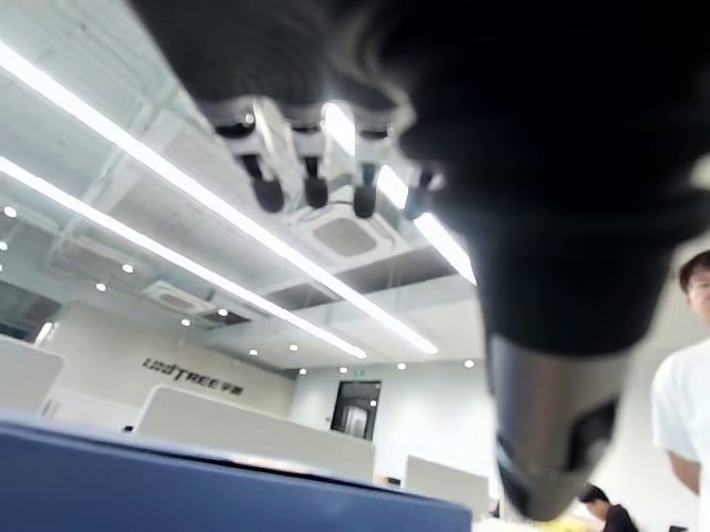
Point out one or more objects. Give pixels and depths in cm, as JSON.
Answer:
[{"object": "person", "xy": [682, 399], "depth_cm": 88.7}]

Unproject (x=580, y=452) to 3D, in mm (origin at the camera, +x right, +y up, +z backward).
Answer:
(45, -37, -68)

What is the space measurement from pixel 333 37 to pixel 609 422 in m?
0.086

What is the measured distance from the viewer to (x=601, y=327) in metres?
0.053

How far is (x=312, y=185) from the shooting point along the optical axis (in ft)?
0.627

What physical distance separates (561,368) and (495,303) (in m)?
0.015

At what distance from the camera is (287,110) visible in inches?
3.50

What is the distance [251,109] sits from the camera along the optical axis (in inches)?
3.78

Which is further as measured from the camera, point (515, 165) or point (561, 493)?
point (561, 493)

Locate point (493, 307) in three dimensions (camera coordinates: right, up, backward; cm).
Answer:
(2.4, -0.6, -6.2)

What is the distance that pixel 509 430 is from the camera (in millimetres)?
72

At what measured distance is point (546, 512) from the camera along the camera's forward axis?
0.333ft

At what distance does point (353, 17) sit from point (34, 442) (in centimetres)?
9.0

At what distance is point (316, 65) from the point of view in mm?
64

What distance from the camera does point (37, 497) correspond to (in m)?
0.057

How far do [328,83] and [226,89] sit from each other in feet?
0.083

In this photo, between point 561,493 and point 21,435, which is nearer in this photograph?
point 21,435

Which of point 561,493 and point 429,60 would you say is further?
point 561,493
